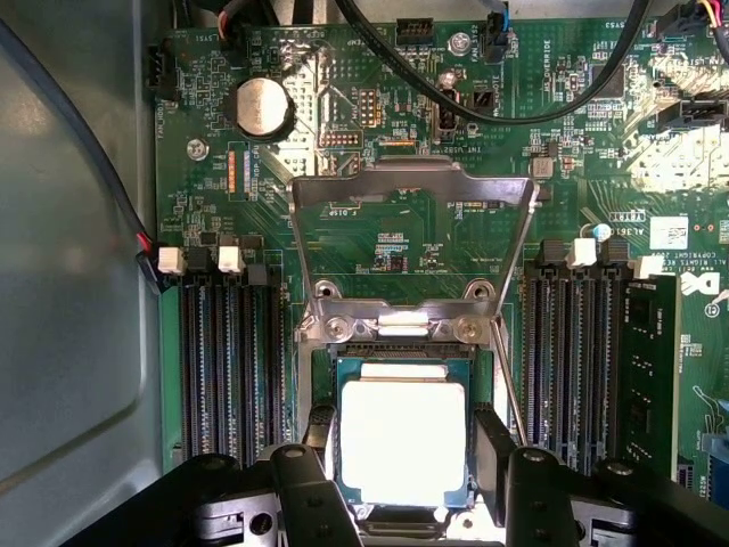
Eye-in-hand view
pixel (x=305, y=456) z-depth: 101 millimeters
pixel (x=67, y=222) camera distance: 123 millimeters
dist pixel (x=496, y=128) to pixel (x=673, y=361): 93 millimeters
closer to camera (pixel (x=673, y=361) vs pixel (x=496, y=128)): pixel (x=673, y=361)
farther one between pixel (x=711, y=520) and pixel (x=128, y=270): pixel (x=128, y=270)
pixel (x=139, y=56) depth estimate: 155 millimeters
